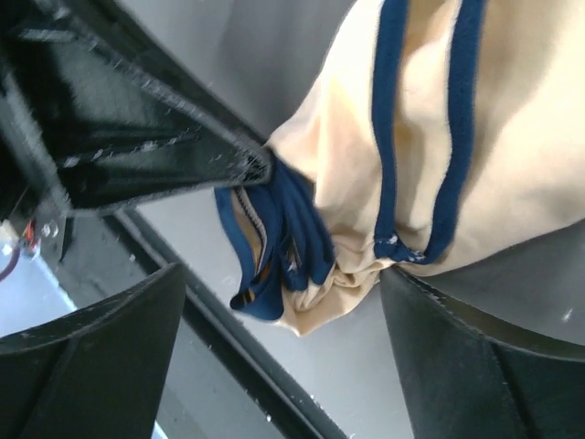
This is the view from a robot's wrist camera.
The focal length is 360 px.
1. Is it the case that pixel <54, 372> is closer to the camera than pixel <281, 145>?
yes
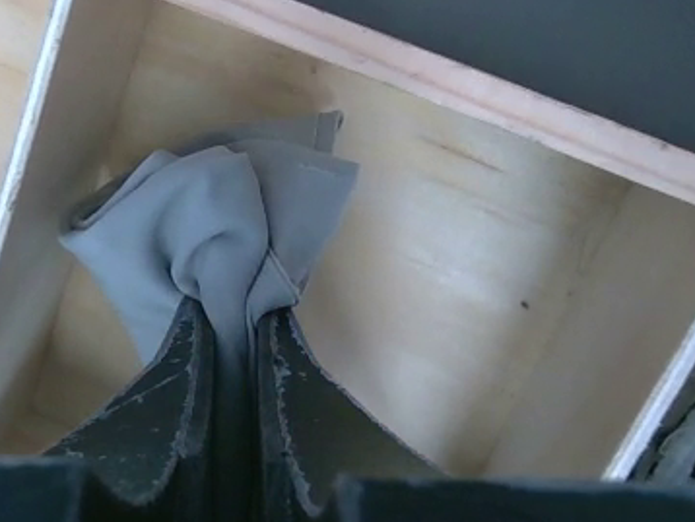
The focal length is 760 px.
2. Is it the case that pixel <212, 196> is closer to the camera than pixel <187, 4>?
no
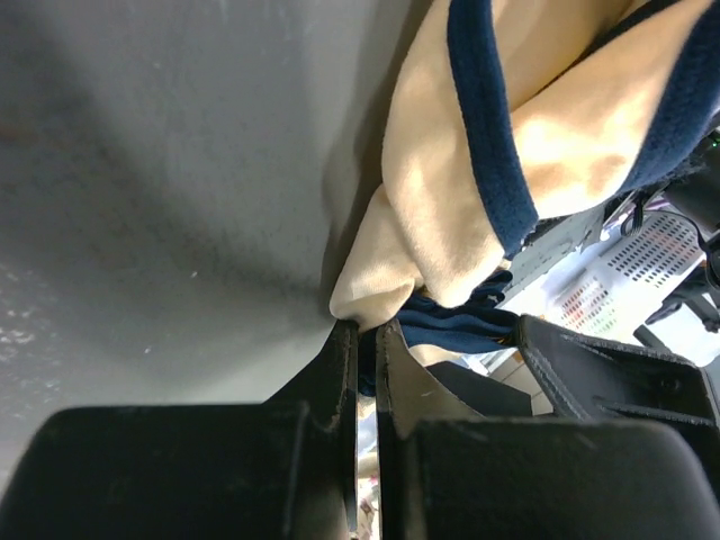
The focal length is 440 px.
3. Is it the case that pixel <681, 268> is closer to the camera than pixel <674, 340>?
yes
